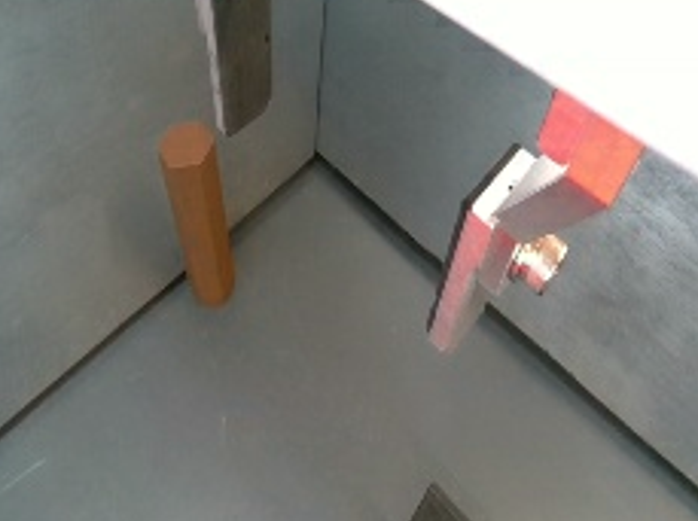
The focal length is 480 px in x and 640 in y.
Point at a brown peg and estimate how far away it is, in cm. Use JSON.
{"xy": [196, 217], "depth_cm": 29.1}
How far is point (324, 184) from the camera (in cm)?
40.4
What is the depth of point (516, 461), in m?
0.294
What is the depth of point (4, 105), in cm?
29.1
